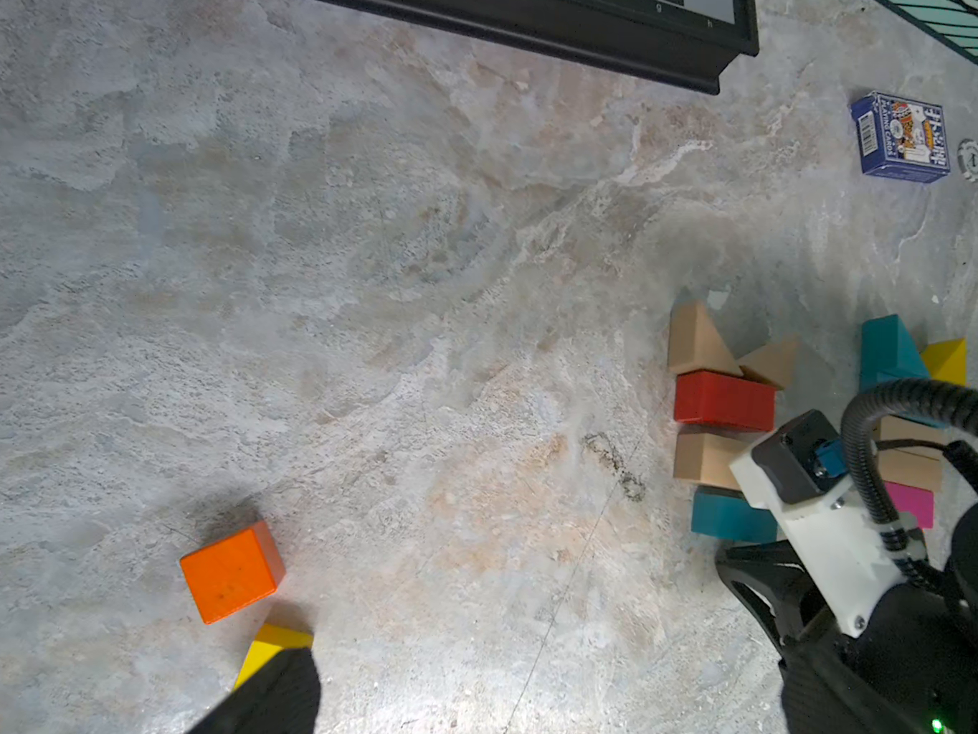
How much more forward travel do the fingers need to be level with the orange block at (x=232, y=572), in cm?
Approx. 9.2 cm.
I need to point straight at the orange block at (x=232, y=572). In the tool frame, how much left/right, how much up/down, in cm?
Move 13.6 cm left and 6.9 cm down.
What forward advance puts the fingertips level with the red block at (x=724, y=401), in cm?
Around 21.2 cm forward.
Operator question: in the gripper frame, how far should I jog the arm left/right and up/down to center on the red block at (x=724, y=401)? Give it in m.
It's 0.114 m right and 0.054 m down.
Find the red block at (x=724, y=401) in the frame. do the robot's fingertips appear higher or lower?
In the frame, the robot's fingertips appear lower than the red block at (x=724, y=401).
